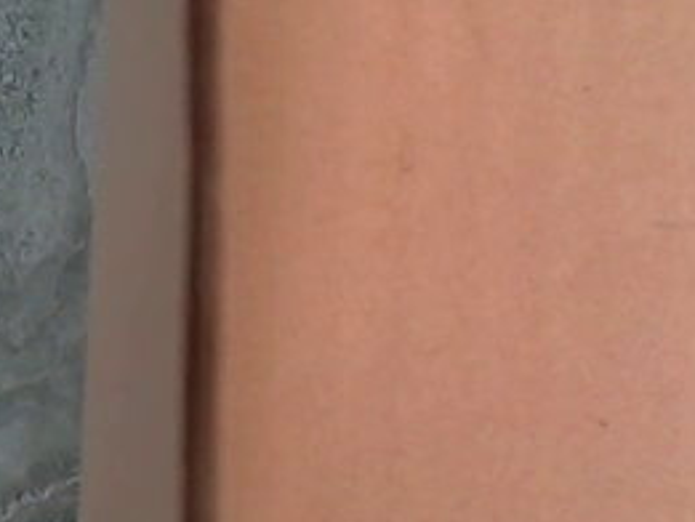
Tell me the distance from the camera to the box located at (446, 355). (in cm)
5.6 cm
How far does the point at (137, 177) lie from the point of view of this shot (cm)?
6.2 cm
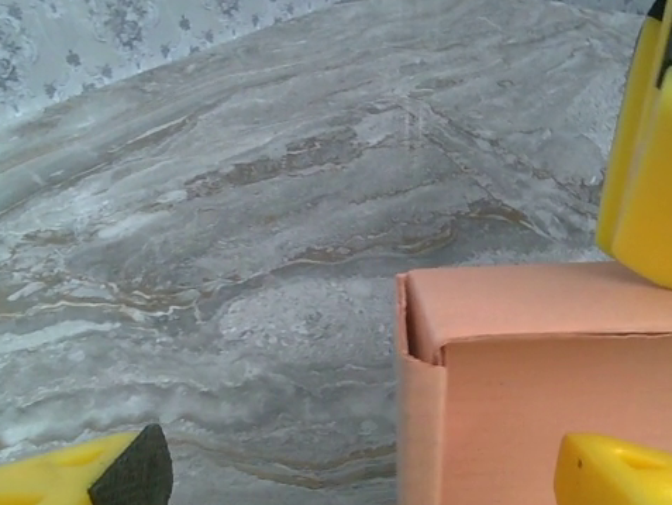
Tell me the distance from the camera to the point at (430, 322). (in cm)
9.4 cm
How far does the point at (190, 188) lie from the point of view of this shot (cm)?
33.1 cm
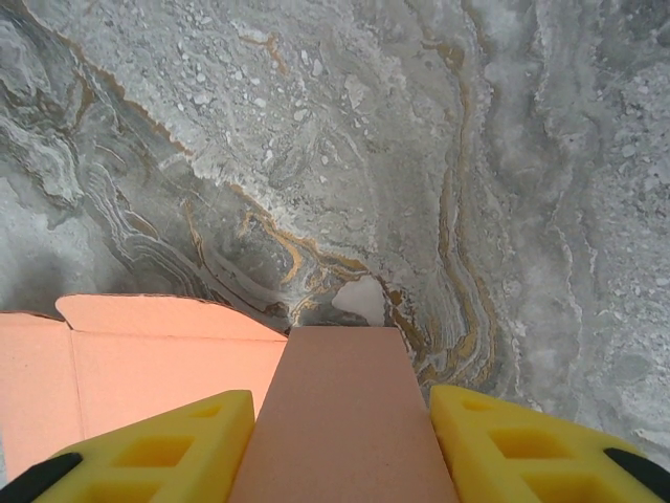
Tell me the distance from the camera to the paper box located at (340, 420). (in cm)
9.0 cm
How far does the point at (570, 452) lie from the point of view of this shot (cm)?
6.4 cm
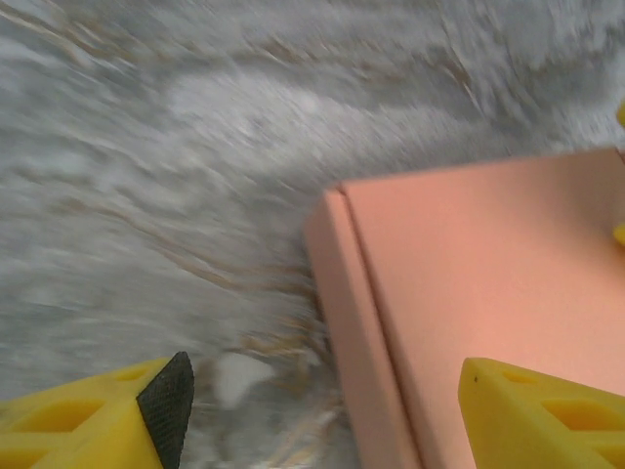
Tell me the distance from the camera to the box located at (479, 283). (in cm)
12.7 cm
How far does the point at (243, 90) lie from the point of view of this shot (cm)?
18.0 cm
